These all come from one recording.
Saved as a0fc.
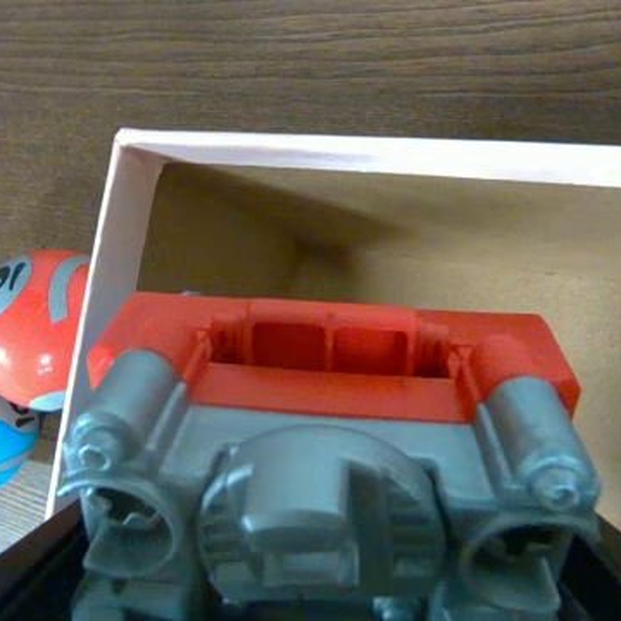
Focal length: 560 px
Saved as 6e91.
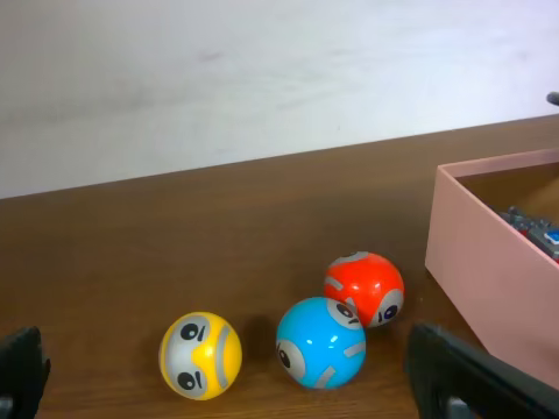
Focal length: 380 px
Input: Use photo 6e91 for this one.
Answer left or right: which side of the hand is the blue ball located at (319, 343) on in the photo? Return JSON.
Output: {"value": "right"}
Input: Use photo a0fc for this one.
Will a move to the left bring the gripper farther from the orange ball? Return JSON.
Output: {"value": false}
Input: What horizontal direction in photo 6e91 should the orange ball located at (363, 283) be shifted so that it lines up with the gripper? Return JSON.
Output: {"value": "left"}
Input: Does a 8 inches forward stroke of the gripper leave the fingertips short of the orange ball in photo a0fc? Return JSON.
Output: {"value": false}
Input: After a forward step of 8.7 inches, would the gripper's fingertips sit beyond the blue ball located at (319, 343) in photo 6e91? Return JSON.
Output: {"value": true}
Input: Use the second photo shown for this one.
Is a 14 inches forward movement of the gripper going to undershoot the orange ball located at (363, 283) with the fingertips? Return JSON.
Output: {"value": false}
